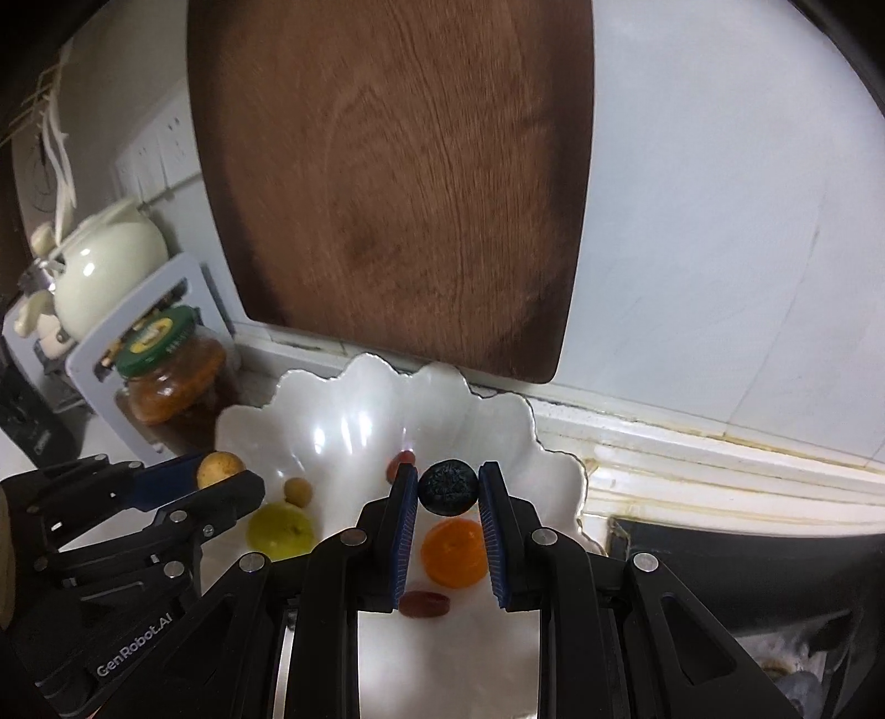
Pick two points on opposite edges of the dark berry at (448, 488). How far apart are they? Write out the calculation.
Real size ~ 2.1 cm
Opposite edges: (448, 459), (448, 517)
Size in pixels = 517 - 459 = 58 px
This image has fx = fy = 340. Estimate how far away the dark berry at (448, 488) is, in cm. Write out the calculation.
Distance from the camera = focal length * real size / size in pixels = 340 * 2.1 / 58 = 12.3 cm
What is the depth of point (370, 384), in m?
0.260
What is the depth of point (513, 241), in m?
0.146
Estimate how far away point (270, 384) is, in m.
0.345
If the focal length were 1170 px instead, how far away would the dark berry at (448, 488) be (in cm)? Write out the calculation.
Distance from the camera = focal length * real size / size in pixels = 1170 * 2.1 / 58 = 42.4 cm
